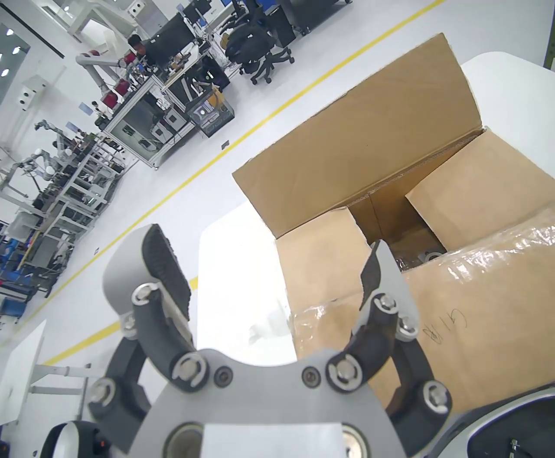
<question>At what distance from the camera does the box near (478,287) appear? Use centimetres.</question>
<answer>17.1 centimetres</answer>
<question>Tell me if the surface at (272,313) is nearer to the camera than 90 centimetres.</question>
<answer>yes</answer>
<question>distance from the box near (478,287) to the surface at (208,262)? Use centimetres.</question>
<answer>60.3 centimetres</answer>
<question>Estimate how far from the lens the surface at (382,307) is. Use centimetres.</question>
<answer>8.4 centimetres</answer>
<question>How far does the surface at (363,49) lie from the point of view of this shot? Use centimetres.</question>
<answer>190.0 centimetres</answer>
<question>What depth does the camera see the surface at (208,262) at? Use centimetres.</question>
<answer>64.1 centimetres</answer>
